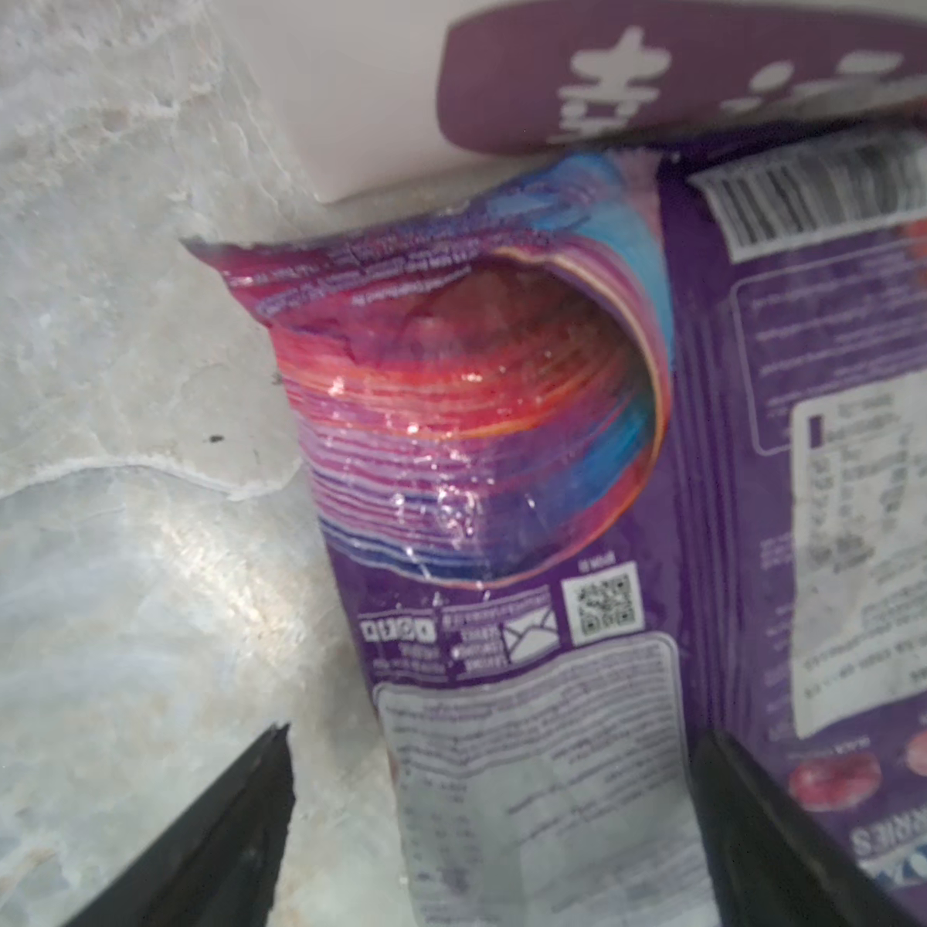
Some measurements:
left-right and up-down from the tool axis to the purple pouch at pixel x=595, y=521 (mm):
14 right, then 43 up
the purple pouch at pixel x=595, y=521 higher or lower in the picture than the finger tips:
higher
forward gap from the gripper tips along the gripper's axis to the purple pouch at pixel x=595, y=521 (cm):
0.8
